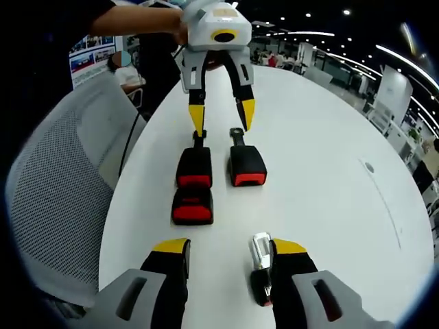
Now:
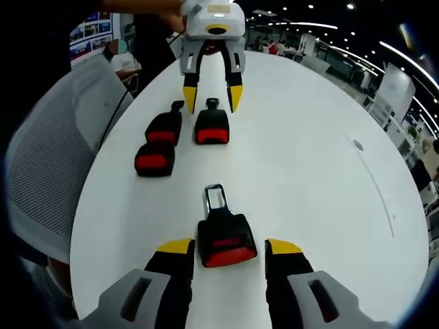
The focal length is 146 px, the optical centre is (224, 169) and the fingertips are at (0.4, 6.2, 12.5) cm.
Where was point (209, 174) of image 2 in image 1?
[251, 219]
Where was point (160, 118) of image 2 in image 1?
[186, 155]
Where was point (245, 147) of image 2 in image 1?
[274, 181]
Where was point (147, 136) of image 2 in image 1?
[178, 180]
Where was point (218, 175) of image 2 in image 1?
[260, 220]
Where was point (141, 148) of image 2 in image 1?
[176, 195]
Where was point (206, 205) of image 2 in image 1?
[255, 255]
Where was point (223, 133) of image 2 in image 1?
[261, 176]
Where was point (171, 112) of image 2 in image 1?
[197, 148]
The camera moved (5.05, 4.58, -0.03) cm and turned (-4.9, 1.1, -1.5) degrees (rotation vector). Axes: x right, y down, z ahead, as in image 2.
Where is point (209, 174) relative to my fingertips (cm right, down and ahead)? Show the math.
Match in image 1: (251, 219)
Lens distortion: small
Without the rotation = (251, 219) rotated by (4.9, -1.1, 1.5) degrees = (246, 206)
Shift in x = 246 − 209 = 37 px
Pixels from centre = 246 − 224 = 22 px
Depth = (focal length × move right − pixels from centre × move ahead) ÷ shift = (146 × 5.05 − 22 × (-0.03)) ÷ 37 = (737.3 − (-0.66)) ÷ 37 = 737.96 ÷ 37 = 19.9 cm
Right of the camera = (x − centre x) × depth ÷ focal length = (209 − 224) × 19.9 ÷ 146 = -2.0 cm
Down from the camera = (y − centre y) × depth ÷ focal length = (174 − 169) × 19.9 ÷ 146 = 0.7 cm
Offset = (right, down, depth) − fingertips = (-2.0, 0.7, 19.9) − (0.4, 6.2, 12.5) = (-2.4, -5.5, 7.4) cm
Between the fingers? no
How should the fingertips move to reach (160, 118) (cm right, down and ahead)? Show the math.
Match in image 1: (186, 155)
Lens distortion: too large to triangulate
Estimated depth ≈ 21.9 cm
Right of the camera ≈ -10.8 cm
Down from the camera ≈ -8.6 cm
Offset = (right, down, depth) − fingertips = (-10.8, -8.6, 21.9) − (0.4, 6.2, 12.5) = (-11.2, -14.8, 9.4) cm
Between the fingers? no
